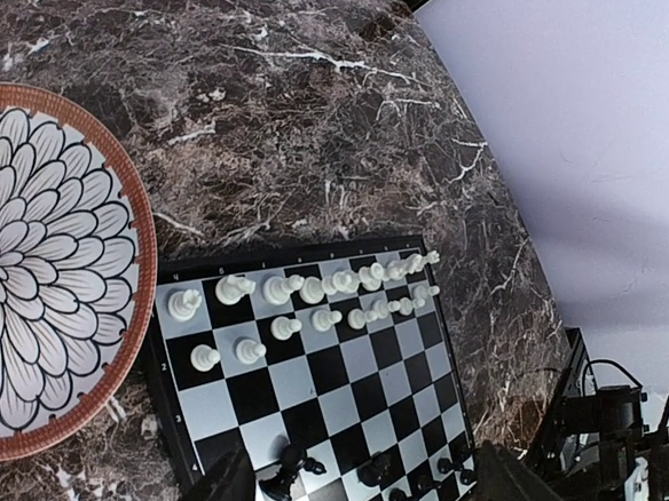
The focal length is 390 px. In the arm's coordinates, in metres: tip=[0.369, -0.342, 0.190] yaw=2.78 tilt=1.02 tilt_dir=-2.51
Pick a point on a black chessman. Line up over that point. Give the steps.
Black chessman: pixel (293, 459)
Going straight down, the gripper lands at: (188, 428)
Gap right in the image ~ 0.070 m
Gap up in the image ~ -0.018 m
Image right, in the arm's axes = (cos(yaw), sin(yaw)) = (cos(2.78), sin(2.78)) = (-0.935, 0.354)
Image up, in the arm's axes = (-sin(yaw), cos(yaw)) = (-0.354, -0.935)
Move = gap right * image right + gap up * image up = 0.070 * (-0.935, 0.354) + (-0.018) * (-0.354, -0.935) = (-0.059, 0.042) m
Goal = tip + move = (0.369, -0.342) + (-0.059, 0.042) = (0.310, -0.300) m
Length of the move = sqrt((-0.059)**2 + 0.042**2) = 0.072 m
Lined up to begin with (within 0.02 m)? 0.072 >= 0.02, so no
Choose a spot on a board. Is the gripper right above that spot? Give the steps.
Board: pixel (347, 394)
Going straight down, the gripper lands at: (188, 428)
Gap right in the image ~ 0.120 m
Gap up in the image ~ 0.028 m
Image right, in the arm's axes = (cos(yaw), sin(yaw)) = (cos(2.78), sin(2.78)) = (-0.935, 0.354)
Image up, in the arm's axes = (-sin(yaw), cos(yaw)) = (-0.354, -0.935)
Move = gap right * image right + gap up * image up = 0.120 * (-0.935, 0.354) + 0.028 * (-0.354, -0.935) = (-0.122, 0.016) m
Goal = tip + move = (0.369, -0.342) + (-0.122, 0.016) = (0.247, -0.326) m
Length of the move = sqrt((-0.122)**2 + 0.016**2) = 0.123 m
Lined up (within 0.02 m)? 0.123 >= 0.02, so no
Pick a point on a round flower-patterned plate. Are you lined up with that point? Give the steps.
Round flower-patterned plate: pixel (77, 231)
Going straight down, the gripper lands at: (188, 428)
Gap right in the image ~ -0.084 m
Gap up in the image ~ 0.106 m
Image right, in the arm's axes = (cos(yaw), sin(yaw)) = (cos(2.78), sin(2.78)) = (-0.935, 0.354)
Image up, in the arm's axes = (-sin(yaw), cos(yaw)) = (-0.354, -0.935)
Move = gap right * image right + gap up * image up = -0.084 * (-0.935, 0.354) + 0.106 * (-0.354, -0.935) = (0.041, -0.129) m
Goal = tip + move = (0.369, -0.342) + (0.041, -0.129) = (0.410, -0.471) m
Length of the move = sqrt(0.041**2 + (-0.129)**2) = 0.135 m
Lined up (within 0.02 m)? 0.135 >= 0.02, so no
